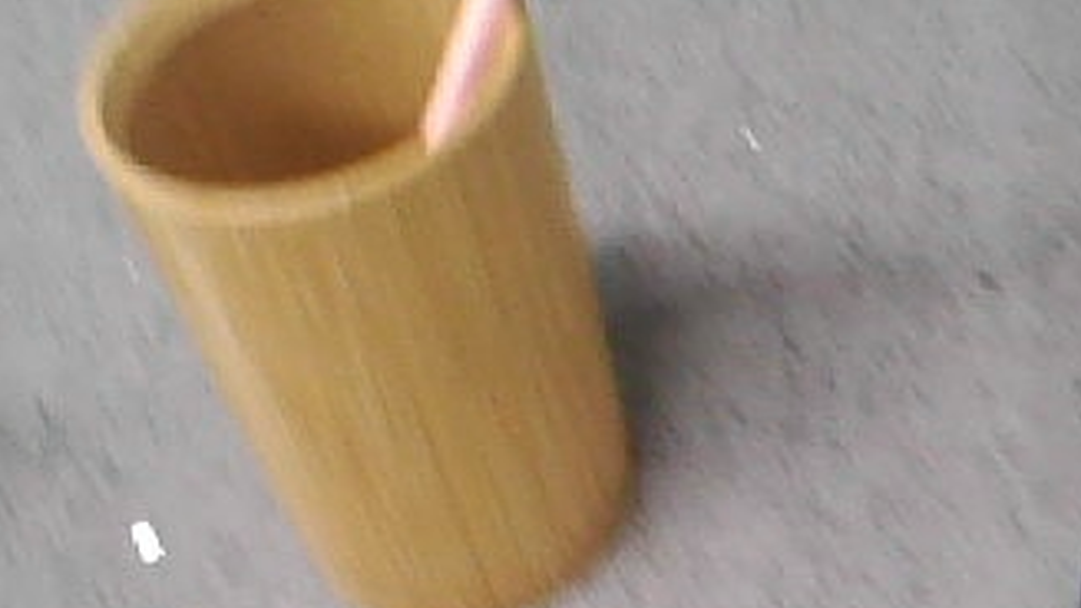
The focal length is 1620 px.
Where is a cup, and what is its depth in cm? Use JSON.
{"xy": [385, 295], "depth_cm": 27.7}
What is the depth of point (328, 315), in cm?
27.8
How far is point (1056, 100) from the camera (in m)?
0.438
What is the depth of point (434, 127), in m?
0.289
